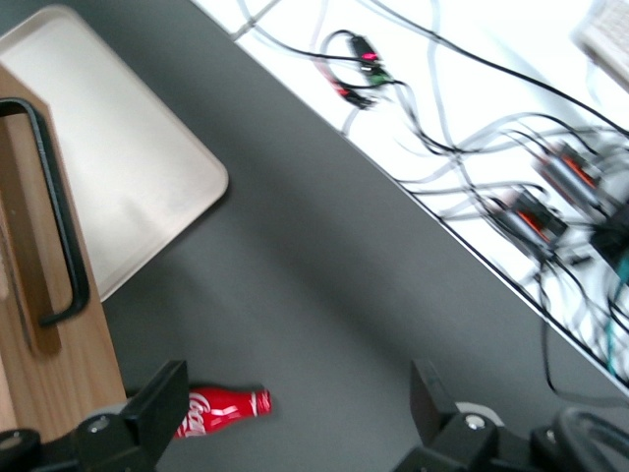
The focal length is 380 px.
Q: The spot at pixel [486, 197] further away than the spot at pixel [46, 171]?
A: yes
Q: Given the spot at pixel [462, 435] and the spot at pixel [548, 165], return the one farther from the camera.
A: spot at pixel [548, 165]
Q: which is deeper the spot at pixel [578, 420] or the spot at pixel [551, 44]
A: spot at pixel [551, 44]
